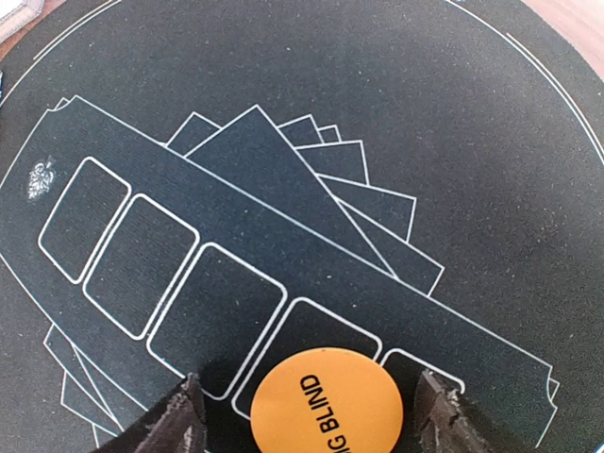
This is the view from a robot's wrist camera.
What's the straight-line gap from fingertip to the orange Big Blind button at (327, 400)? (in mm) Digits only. 5
